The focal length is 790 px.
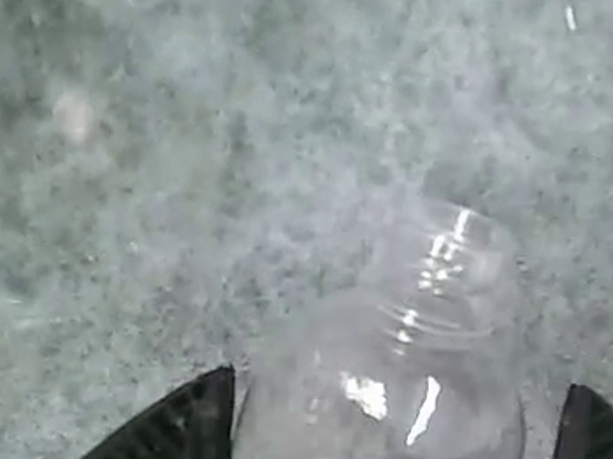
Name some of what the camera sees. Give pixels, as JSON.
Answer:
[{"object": "clear bottle", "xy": [387, 440]}]

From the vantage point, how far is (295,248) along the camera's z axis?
13.2cm

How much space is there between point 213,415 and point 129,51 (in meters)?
0.056

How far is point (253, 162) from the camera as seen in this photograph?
0.416 feet

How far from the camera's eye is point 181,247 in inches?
5.21

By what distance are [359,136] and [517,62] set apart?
2.6 cm

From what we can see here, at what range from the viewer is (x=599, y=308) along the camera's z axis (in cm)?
13.3

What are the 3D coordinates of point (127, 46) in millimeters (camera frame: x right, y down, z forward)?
(-27, -27, 122)

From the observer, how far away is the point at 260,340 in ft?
0.452

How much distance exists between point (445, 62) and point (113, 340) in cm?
7.3

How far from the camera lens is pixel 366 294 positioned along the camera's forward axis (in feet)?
0.441

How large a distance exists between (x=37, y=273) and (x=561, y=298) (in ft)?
0.291

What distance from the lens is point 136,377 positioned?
14.1cm

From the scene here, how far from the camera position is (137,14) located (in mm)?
120

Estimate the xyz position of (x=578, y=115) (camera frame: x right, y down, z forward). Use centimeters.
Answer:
(4.2, -1.8, 12.2)
